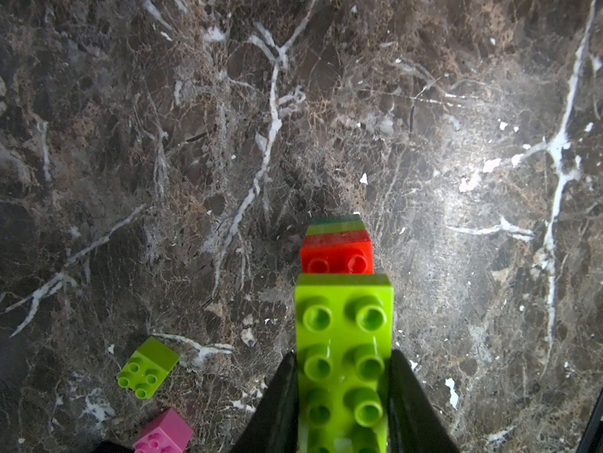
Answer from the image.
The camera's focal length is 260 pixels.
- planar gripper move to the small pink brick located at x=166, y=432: 15 centimetres left; 17 centimetres down
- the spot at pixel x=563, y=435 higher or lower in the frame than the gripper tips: Lower
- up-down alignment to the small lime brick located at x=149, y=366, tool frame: 11 centimetres down
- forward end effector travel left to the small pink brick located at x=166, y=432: 6 centimetres
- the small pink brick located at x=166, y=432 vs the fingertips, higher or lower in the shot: Lower
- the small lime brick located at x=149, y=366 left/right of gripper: Left
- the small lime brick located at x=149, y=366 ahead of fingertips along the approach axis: 7 centimetres
